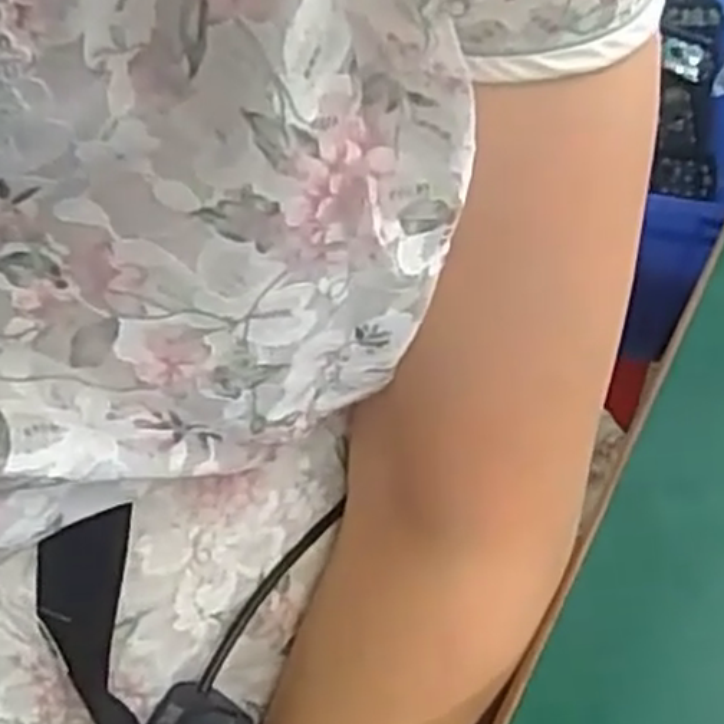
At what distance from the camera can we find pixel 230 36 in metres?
0.175

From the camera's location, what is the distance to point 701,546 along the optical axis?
532 millimetres

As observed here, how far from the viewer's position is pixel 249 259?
199 millimetres

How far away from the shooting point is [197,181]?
19.3 cm

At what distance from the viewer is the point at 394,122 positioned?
0.666 feet

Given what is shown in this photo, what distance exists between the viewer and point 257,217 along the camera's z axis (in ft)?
0.631

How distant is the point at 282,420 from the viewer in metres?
0.245

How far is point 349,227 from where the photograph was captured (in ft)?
0.674

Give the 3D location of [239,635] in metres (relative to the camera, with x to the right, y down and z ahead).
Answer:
(-0.035, 0.081, 0.294)

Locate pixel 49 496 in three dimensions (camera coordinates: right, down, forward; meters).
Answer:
(-0.068, 0.031, 0.230)

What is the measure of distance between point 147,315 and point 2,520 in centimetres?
5.7

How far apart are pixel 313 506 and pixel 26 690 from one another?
0.094 metres

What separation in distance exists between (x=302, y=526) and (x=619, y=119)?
0.150m

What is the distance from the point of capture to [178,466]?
0.237 metres

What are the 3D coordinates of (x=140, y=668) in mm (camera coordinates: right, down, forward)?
(-62, 88, 289)

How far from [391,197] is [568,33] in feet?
0.174
